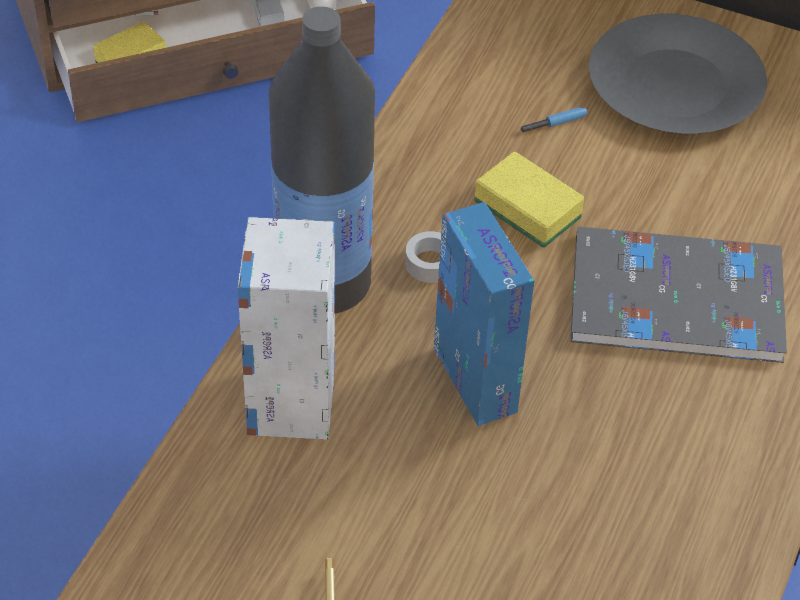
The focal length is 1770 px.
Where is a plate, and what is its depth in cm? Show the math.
Position in the image: (678, 73)
Endpoints: (590, 73), (765, 73)
Span in pixels = 765 - 590 = 175 px
True span ~ 18.0 cm
Depth = focal length * true span / span in pixels = 1770 * 18.0 / 175 = 182.1 cm
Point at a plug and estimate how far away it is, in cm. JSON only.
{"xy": [557, 119], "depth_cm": 176.9}
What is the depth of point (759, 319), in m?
1.597
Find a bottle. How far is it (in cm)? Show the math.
Position in the image: (326, 147)
Endpoints: (271, 160), (373, 160)
Span in pixels = 373 - 271 = 102 px
True span ~ 8.6 cm
Depth = focal length * true span / span in pixels = 1770 * 8.6 / 102 = 149.2 cm
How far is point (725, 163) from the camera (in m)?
1.748
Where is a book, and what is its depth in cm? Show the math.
Position in the image: (678, 294)
Endpoints: (573, 284), (784, 304)
Span in pixels = sqrt((784 - 573)**2 + (304 - 284)**2) = 212 px
True span ~ 19.2 cm
Depth = focal length * true span / span in pixels = 1770 * 19.2 / 212 = 160.3 cm
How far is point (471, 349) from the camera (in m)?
1.482
